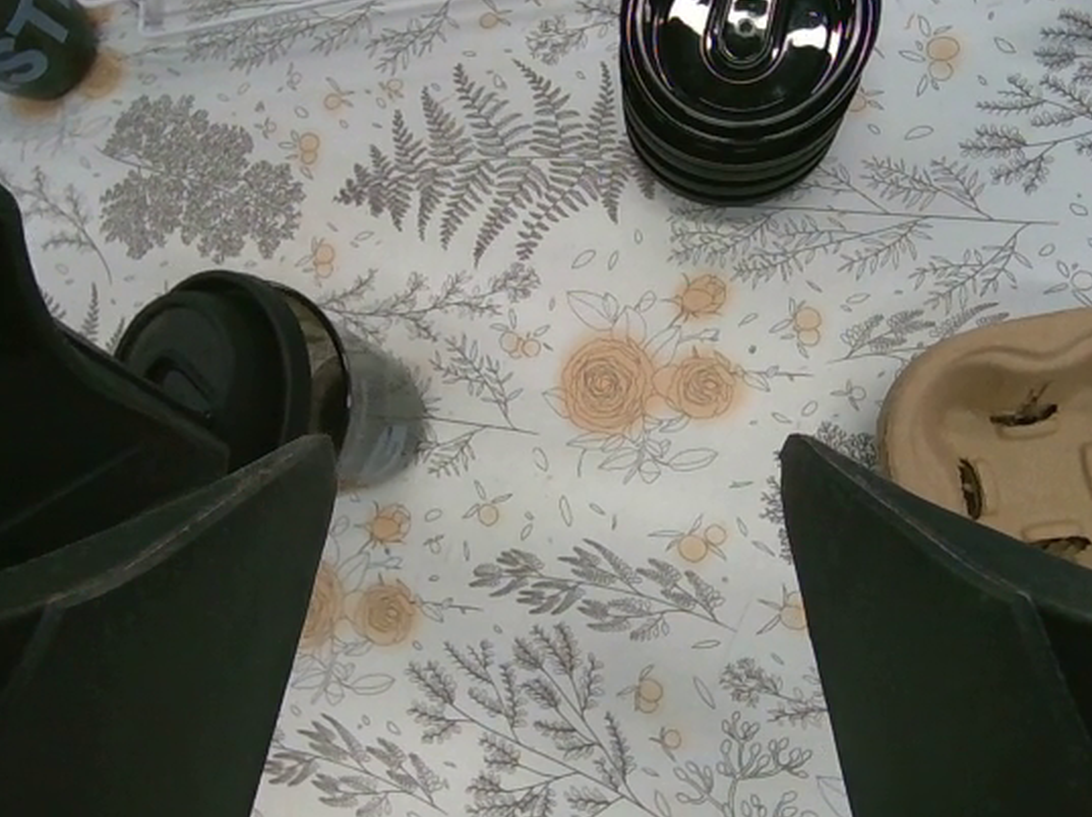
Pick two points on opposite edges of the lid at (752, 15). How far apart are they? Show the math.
True span ≈ 8.8 cm
Edge pixels: (623, 5), (876, 26)
Apparent span = √((876 - 623)² + (26 - 5)²) = 254 px
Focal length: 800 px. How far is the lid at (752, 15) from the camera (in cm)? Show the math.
Distance = focal length · true span / apparent span = 800 · 8.8 / 254 = 27.7 cm
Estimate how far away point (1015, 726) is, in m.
0.072
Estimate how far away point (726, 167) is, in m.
0.296
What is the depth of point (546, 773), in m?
0.329
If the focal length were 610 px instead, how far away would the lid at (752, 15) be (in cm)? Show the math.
Distance = focal length · true span / apparent span = 610 · 8.8 / 254 = 21.1 cm
